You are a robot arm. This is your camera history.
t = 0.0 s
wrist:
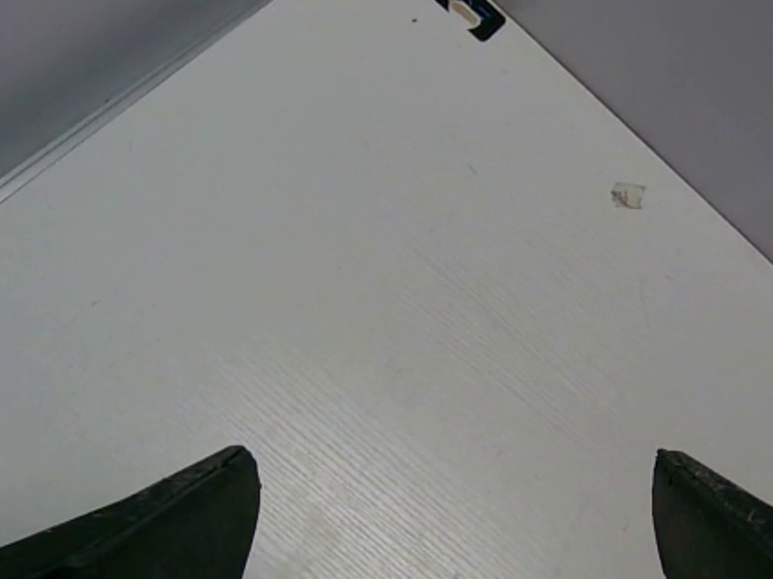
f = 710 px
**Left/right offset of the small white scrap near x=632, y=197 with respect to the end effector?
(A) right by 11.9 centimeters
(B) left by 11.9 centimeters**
A

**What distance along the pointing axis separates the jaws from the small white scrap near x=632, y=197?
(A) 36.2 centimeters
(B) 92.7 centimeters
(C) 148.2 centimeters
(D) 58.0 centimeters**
A

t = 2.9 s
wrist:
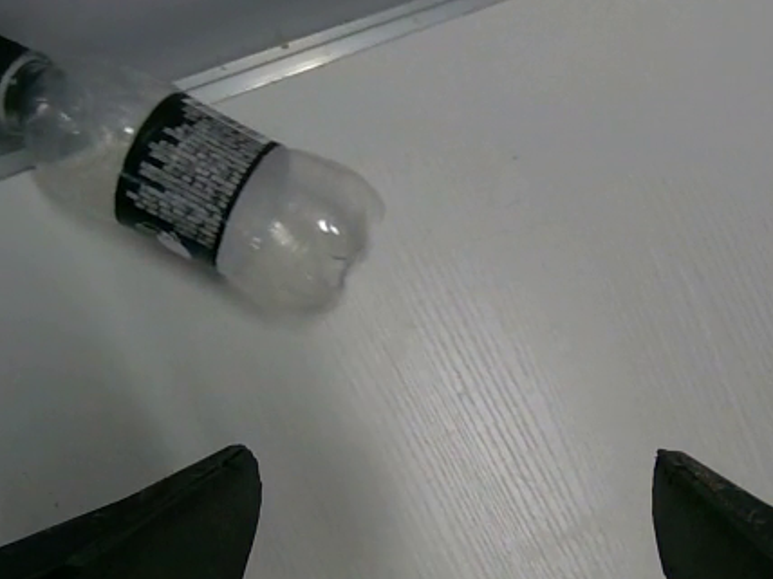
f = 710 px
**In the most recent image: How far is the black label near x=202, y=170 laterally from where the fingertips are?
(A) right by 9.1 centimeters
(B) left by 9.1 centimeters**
B

